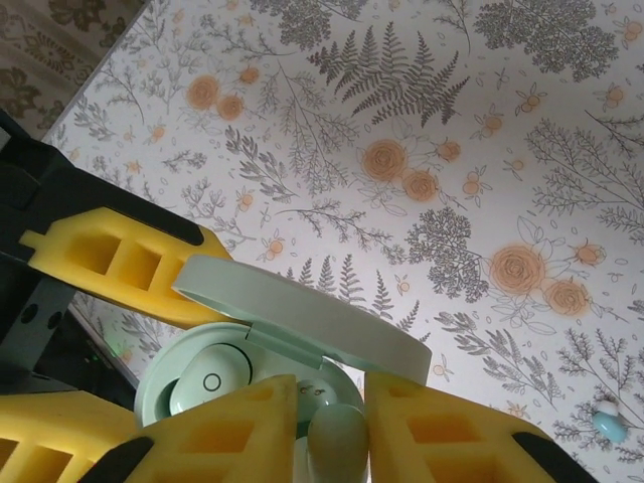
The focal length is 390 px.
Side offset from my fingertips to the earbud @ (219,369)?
left: 2.6 centimeters

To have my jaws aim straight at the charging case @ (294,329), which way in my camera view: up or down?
up

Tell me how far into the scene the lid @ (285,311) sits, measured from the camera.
7.8 centimeters

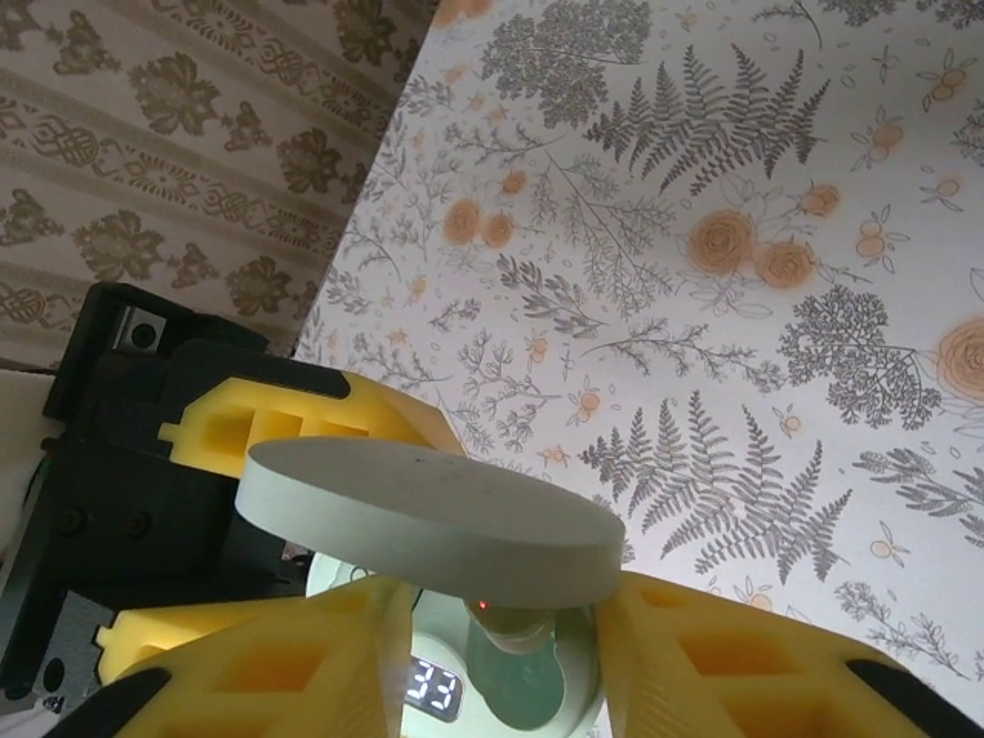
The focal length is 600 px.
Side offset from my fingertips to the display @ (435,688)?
left: 1.1 centimeters

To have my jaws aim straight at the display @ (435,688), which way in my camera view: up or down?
down

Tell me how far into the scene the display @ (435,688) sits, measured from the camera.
10.1 centimeters

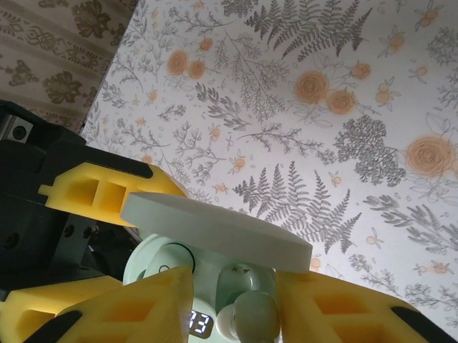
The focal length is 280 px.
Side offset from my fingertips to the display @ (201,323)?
left: 1.1 centimeters

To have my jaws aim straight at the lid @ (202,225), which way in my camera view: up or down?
up

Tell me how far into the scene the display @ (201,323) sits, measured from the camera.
9.6 centimeters

